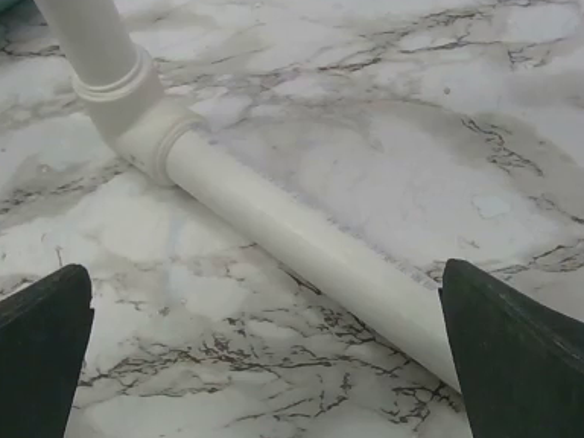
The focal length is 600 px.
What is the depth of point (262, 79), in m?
0.294
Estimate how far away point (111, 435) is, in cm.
20.7
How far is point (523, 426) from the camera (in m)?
0.098
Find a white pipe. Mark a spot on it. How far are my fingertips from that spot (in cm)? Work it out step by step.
Where the fingertips would meet: pixel (265, 278), depth ≈ 14.9 cm
White pipe: pixel (400, 309), depth ≈ 19.6 cm
Forward = object depth - fingertip depth = 19.6 - 14.9 = 4.7 cm
Right of the fingertips ≈ 4.2 cm
Down from the fingertips ≈ 1.6 cm
Total distance = √(forward² + right² + down²) = √(4.7² + 4.2² + 1.6²) = 6.5 cm
